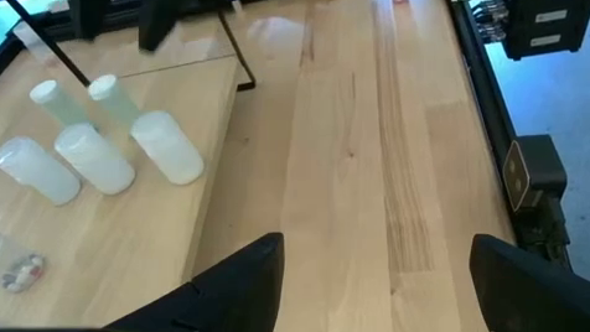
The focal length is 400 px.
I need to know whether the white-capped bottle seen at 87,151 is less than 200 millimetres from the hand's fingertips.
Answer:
no
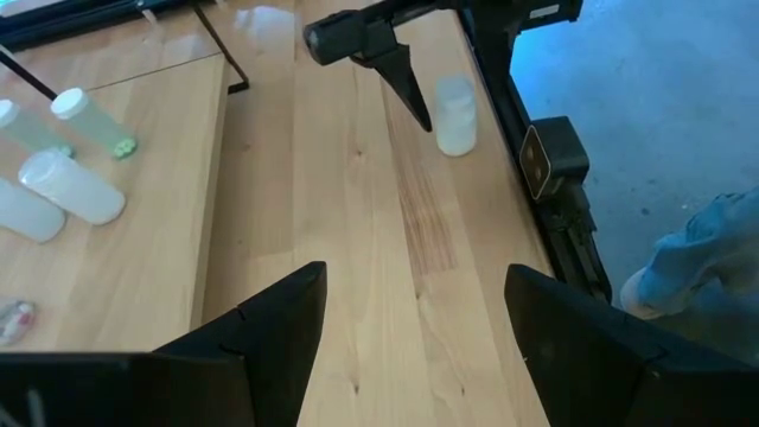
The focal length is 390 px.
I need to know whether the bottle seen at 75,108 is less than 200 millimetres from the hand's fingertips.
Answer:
no
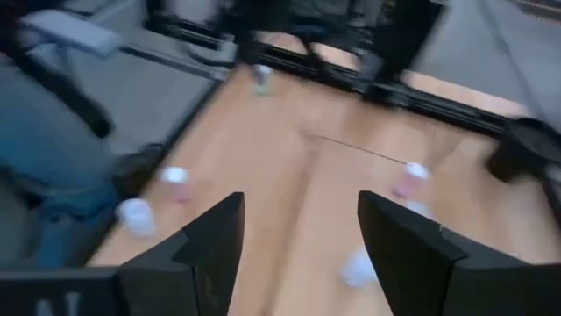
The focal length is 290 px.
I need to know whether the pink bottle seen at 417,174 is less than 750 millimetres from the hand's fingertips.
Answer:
yes
